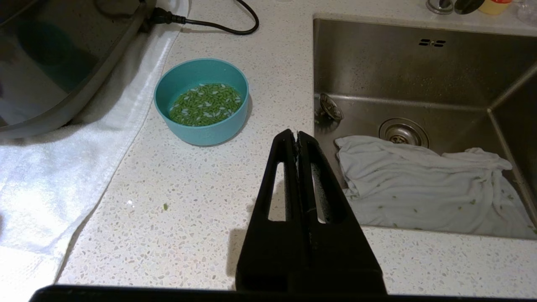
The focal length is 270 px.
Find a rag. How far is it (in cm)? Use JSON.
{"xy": [427, 188], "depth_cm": 55.8}
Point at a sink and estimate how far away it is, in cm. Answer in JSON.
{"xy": [423, 75], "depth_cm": 58.9}
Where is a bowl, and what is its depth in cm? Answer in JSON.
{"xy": [201, 102], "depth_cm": 36.3}
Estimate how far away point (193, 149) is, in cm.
34.8
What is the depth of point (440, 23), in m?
0.49
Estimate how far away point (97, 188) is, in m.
0.32
